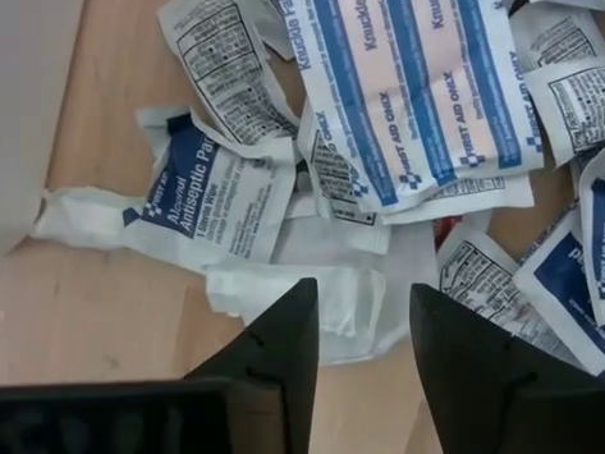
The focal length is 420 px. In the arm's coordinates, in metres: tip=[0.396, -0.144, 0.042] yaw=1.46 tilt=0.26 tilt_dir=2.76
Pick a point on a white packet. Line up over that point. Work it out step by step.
White packet: at (348, 280)
Where the gripper would land: (360, 284)
Error right in the picture ~ -0.003 m
Error up in the picture ~ 0.001 m
Picture right, in the arm's axes = (cos(yaw), sin(yaw)) = (cos(1.46), sin(1.46)) = (0.111, 0.994)
Picture up, in the arm's axes = (-sin(yaw), cos(yaw)) = (-0.994, 0.111)
Move = error right * picture right + error up * picture up = -0.003 * (0.111, 0.994) + 0.001 * (-0.994, 0.111) = (-0.001, -0.003) m
Goal = tip + move = (0.396, -0.144) + (-0.001, -0.003) = (0.395, -0.147) m
Length of the move = sqrt((-0.001)**2 + (-0.003)**2) = 0.003 m
Lined up already (within 0.02 m)? 0.003 < 0.02, so yes
